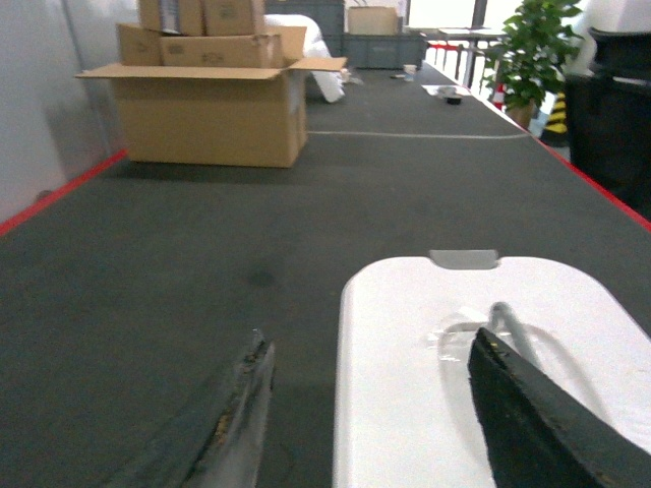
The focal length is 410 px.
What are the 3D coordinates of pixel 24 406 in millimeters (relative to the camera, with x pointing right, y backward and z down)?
(-342, -452, 170)

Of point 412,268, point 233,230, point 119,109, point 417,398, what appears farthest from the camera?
point 119,109

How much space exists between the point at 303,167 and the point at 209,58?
1.147ft

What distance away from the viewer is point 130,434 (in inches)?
16.61

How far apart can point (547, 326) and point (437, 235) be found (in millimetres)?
482

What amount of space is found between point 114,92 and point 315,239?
0.682 meters

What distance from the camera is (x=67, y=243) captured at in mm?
760

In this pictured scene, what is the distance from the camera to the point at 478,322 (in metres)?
0.330

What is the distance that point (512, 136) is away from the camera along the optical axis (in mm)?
1373

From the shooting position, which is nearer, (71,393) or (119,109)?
(71,393)

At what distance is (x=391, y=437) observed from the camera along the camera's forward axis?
0.246m

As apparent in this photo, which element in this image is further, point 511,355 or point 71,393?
point 71,393

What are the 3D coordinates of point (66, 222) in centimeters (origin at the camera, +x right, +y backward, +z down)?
(-54.6, -83.4, -6.4)

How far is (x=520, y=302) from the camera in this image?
34.8 cm

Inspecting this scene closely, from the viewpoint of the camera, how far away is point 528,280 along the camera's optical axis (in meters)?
0.375

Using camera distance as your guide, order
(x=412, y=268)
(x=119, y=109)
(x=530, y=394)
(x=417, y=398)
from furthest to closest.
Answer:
1. (x=119, y=109)
2. (x=412, y=268)
3. (x=417, y=398)
4. (x=530, y=394)

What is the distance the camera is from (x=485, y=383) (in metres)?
0.090

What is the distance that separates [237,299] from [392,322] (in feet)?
1.122

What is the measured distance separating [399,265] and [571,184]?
0.832 m

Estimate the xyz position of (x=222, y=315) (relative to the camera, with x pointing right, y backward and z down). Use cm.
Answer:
(-15.8, -58.3, 8.9)

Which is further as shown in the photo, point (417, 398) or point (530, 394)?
point (417, 398)

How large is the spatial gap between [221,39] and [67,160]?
0.488 m

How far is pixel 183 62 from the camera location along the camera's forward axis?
100.8 centimetres
